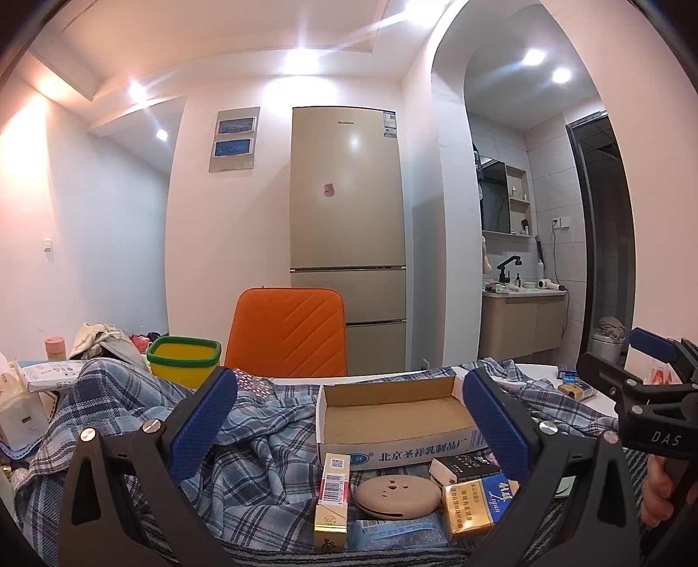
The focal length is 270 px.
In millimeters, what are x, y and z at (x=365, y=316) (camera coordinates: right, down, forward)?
(77, 114, 1196)

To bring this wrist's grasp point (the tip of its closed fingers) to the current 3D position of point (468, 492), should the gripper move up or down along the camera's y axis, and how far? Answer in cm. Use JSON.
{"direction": "down", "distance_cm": 13.4}

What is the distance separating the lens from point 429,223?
148.6 centimetres

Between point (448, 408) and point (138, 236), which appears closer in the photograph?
point (448, 408)

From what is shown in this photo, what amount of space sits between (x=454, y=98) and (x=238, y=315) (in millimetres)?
1677

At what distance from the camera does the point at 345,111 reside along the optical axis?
1.110m

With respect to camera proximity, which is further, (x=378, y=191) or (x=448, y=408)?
(x=378, y=191)

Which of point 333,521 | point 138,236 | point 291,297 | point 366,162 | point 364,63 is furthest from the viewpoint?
point 138,236

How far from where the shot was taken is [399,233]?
3.920 feet

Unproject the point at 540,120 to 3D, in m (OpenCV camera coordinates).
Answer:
(1.705, -1.520, 1.543)

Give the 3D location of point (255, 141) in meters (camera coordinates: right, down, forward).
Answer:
(-0.623, -1.012, 1.531)

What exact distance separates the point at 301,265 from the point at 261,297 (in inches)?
15.47

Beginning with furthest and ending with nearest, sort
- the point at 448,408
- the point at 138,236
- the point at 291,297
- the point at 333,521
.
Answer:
1. the point at 138,236
2. the point at 291,297
3. the point at 448,408
4. the point at 333,521

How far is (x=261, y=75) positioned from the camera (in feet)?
4.820

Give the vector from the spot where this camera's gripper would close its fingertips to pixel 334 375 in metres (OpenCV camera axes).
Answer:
(-0.036, 0.185, 0.550)

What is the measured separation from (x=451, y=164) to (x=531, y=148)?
135.0 centimetres

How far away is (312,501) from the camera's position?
192mm

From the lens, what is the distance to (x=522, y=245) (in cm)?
185.7

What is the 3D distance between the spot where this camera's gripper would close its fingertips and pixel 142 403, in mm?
189

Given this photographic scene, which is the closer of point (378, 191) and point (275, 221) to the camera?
point (378, 191)

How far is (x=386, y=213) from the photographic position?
1.178 metres

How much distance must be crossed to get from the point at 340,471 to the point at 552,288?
6.821ft

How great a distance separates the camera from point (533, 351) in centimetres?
145.5

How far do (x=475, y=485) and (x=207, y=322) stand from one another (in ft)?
5.760

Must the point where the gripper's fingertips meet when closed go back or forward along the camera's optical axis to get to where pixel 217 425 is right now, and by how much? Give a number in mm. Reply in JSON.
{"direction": "back", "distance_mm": 47}

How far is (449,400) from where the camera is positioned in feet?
1.383
